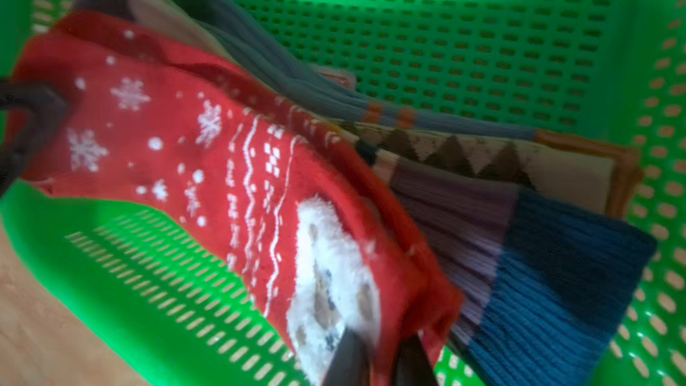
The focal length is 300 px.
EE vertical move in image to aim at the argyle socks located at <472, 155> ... up
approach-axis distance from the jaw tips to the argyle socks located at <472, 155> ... 58 mm
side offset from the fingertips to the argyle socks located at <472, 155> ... 39 mm to the right
